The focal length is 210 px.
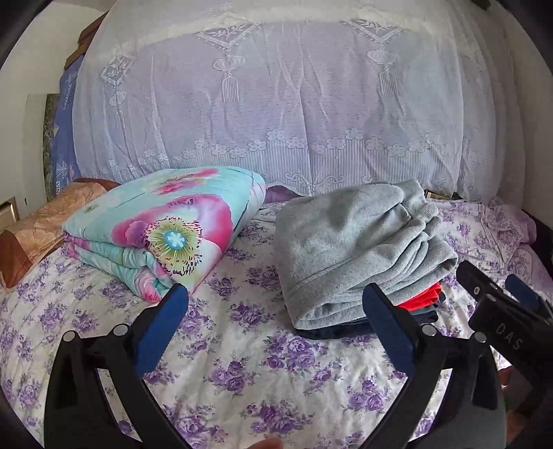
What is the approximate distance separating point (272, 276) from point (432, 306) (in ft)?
0.91

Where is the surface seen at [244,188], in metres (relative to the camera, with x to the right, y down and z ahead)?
(-0.072, -0.093, 0.499)

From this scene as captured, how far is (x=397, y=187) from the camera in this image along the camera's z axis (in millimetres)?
262

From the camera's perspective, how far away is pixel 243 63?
1.568 feet

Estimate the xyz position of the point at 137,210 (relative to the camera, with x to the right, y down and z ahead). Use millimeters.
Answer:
(-244, -29, 320)

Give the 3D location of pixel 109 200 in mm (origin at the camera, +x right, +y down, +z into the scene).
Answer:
(-391, -63, 390)

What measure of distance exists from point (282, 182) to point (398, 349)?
59.4cm

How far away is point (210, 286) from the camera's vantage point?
1.056 ft

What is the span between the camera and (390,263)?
0.685 ft

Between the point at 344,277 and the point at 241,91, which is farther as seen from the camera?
the point at 241,91

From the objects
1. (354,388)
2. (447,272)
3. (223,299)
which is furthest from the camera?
(223,299)

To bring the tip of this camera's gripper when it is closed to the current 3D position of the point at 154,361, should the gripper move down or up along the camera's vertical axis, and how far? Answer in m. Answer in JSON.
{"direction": "down", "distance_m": 0.020}

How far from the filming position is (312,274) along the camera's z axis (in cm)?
22.6

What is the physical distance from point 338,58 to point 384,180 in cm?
37.1

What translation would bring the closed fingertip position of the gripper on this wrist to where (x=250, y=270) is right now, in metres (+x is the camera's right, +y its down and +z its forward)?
(-0.045, 0.045, 0.250)

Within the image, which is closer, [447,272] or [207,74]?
[447,272]

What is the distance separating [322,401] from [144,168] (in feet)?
2.74

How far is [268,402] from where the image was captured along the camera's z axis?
166 millimetres

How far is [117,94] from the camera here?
20.06 inches

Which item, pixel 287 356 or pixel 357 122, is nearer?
pixel 287 356

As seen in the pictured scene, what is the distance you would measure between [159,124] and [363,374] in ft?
2.65

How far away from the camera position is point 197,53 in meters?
0.46

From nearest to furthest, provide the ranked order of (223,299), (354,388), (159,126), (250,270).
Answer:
(354,388), (223,299), (250,270), (159,126)

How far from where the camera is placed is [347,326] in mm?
247

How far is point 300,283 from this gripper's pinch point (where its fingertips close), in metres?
0.10

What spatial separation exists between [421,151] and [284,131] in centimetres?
38.6

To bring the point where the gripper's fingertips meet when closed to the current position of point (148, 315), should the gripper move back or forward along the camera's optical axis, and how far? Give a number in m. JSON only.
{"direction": "back", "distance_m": 0.058}
